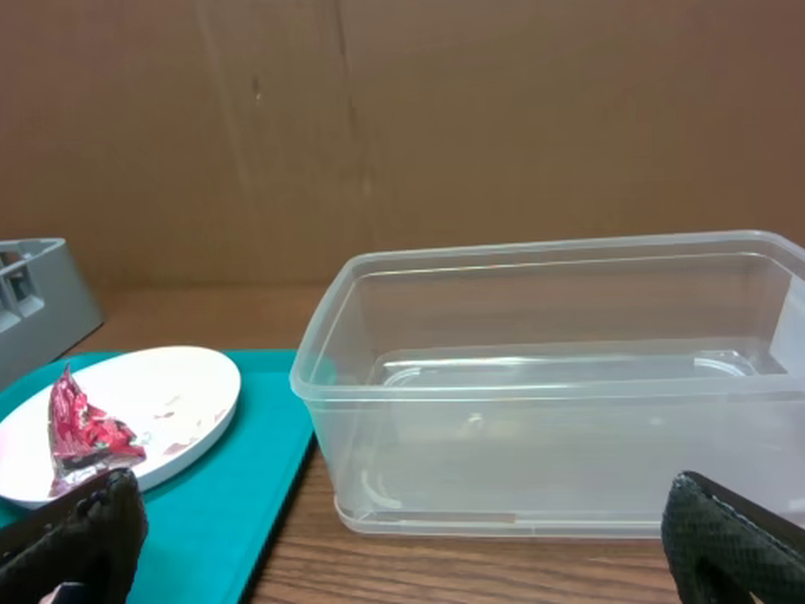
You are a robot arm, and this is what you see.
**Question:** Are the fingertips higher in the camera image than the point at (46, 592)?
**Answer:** yes

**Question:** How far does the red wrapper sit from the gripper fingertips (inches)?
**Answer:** 14.6 inches

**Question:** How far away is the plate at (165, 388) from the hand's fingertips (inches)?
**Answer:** 16.8 inches

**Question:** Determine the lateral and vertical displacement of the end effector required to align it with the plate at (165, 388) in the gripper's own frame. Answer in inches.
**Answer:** 8.1 inches to the left, 7.6 inches down

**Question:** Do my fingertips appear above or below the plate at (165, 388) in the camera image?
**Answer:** below

